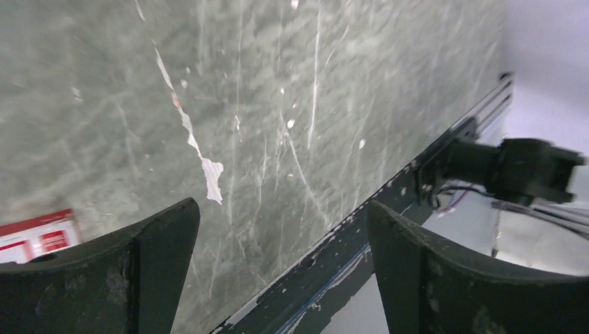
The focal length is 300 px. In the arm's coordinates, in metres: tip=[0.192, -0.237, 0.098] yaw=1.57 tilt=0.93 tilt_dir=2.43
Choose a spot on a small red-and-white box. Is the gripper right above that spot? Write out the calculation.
Small red-and-white box: pixel (35, 236)
Where the gripper would land: (202, 170)
Error right in the image ≈ -0.095 m
Error up in the image ≈ -0.019 m
Image right, in the arm's axes = (cos(yaw), sin(yaw)) = (cos(1.57), sin(1.57)) = (0.001, 1.000)
Image up, in the arm's axes = (-sin(yaw), cos(yaw)) = (-1.000, 0.001)
Move = error right * image right + error up * image up = -0.095 * (0.001, 1.000) + (-0.019) * (-1.000, 0.001) = (0.019, -0.095) m
Target = tip + move = (0.192, -0.237) + (0.019, -0.095) = (0.211, -0.332) m
Length of the move = sqrt(0.019^2 + (-0.095)^2) = 0.097 m
Lined up (within 0.02 m)? 0.097 >= 0.02, so no
